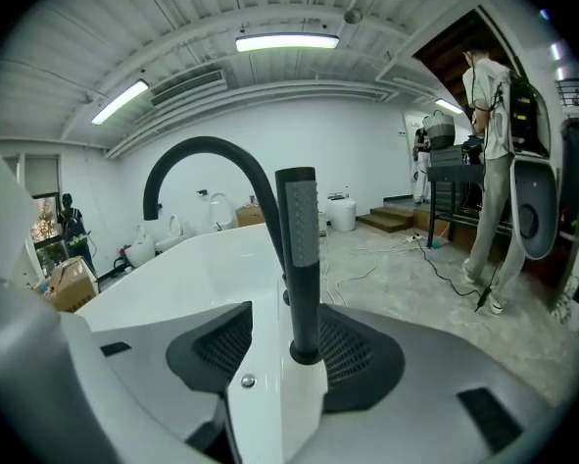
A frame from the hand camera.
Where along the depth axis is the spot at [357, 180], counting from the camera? approx. 3.41 metres
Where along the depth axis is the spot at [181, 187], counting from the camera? approx. 3.00 metres
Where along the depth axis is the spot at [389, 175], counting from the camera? approx. 3.45 metres
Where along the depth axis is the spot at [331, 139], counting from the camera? approx. 3.10 metres
